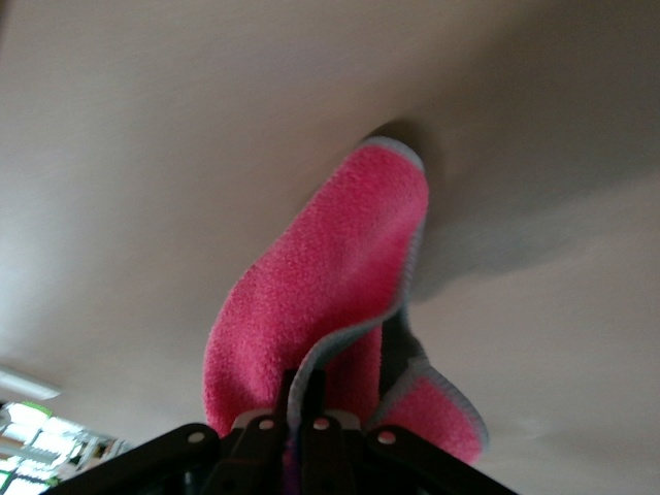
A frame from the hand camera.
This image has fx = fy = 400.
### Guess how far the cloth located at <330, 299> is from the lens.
0.157 metres

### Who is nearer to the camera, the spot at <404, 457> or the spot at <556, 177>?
the spot at <404, 457>

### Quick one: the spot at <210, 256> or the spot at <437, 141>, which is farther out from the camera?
the spot at <210, 256>

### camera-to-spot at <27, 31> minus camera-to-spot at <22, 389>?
-0.627 metres

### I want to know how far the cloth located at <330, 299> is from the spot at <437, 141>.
0.080 metres

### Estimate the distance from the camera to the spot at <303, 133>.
0.179 metres

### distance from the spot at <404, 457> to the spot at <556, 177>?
0.133 metres

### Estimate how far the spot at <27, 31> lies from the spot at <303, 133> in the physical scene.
0.123 metres

